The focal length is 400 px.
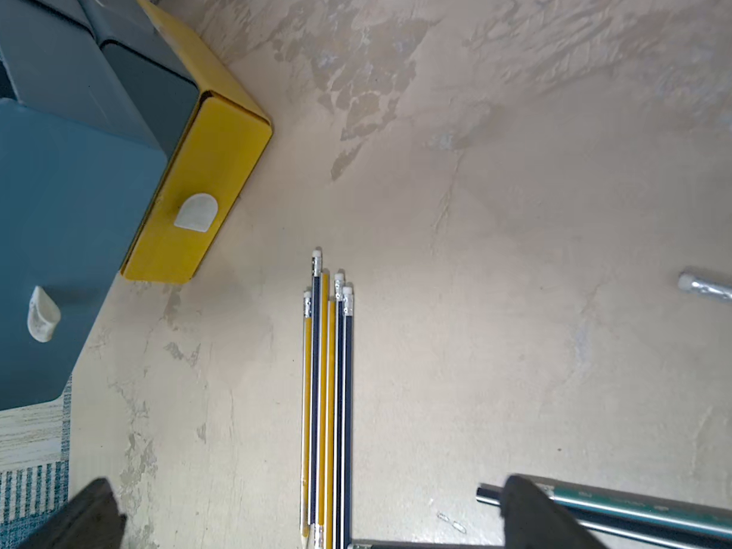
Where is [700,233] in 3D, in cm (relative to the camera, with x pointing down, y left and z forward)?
(-1.7, -14.1, 19.6)

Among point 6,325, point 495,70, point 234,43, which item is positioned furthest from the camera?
point 234,43

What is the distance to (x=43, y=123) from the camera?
136mm

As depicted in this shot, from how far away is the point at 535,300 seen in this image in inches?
9.00

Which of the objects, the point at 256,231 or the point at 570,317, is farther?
the point at 256,231

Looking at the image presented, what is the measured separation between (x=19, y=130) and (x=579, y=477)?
0.281 meters

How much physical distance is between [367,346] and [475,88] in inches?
6.62

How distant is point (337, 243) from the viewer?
30.7cm

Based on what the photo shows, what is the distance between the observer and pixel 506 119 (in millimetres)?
246

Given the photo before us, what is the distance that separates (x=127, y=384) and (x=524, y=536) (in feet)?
1.721

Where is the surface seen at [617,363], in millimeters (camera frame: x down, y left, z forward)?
(39, -115, 207)

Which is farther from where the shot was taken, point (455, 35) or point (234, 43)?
point (234, 43)

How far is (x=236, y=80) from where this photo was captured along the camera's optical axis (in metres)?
0.397

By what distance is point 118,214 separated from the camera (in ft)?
0.587

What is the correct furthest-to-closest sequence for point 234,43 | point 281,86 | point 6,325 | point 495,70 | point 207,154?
point 234,43 → point 281,86 → point 207,154 → point 495,70 → point 6,325

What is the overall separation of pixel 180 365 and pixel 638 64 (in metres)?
0.430

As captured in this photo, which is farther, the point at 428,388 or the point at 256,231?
the point at 256,231

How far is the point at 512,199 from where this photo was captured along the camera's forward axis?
24.0 centimetres

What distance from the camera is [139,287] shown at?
0.484m

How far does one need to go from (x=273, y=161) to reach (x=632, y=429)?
0.300m

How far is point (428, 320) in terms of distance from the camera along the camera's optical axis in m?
0.261

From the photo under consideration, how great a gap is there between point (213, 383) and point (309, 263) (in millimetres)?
161

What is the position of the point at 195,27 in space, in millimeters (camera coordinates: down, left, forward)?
(-276, 206, 456)
